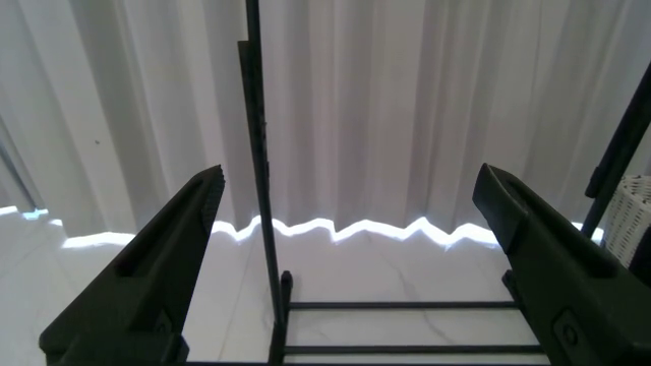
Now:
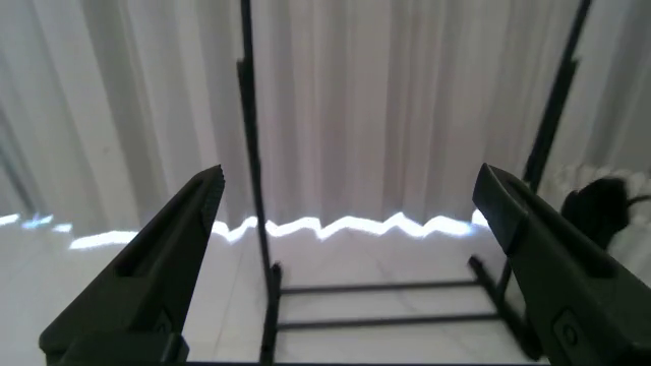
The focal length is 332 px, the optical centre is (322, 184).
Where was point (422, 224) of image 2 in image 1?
[450, 231]
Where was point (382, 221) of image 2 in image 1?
[404, 226]
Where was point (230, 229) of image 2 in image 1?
[237, 228]
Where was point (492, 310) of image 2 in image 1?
[533, 342]
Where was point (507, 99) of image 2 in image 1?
[561, 91]
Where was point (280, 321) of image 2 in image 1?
[288, 342]
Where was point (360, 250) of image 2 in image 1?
[379, 259]
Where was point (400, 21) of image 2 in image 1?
out of view
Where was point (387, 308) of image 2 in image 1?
[409, 331]
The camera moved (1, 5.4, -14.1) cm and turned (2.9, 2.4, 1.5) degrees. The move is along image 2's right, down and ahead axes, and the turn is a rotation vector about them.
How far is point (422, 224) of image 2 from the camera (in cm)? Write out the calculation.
In image 1: (450, 231)
Lens distortion: small
Without the rotation = (450, 231) rotated by (-2.9, -2.4, -1.5) degrees = (437, 244)
Shift in y = 244 − 224 = 20 px
Pixels from centre = 244 − 184 = 60 px
Depth = (focal length × move down − pixels from centre × move ahead) ÷ shift = (332 × 5.4 − 60 × (-14.1)) ÷ 20 = (1792.8 − (-846)) ÷ 20 = 2638.8 ÷ 20 = 131.9 cm
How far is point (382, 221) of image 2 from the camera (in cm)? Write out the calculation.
In image 1: (404, 226)
Lens distortion: small
Without the rotation = (404, 226) rotated by (-2.9, -2.4, -1.5) degrees = (391, 241)
Shift in y = 241 − 221 = 20 px
Pixels from centre = 241 − 184 = 57 px
Depth = (focal length × move down − pixels from centre × move ahead) ÷ shift = (332 × 5.4 − 57 × (-14.1)) ÷ 20 = (1792.8 − (-803.7)) ÷ 20 = 2596.5 ÷ 20 = 129.8 cm
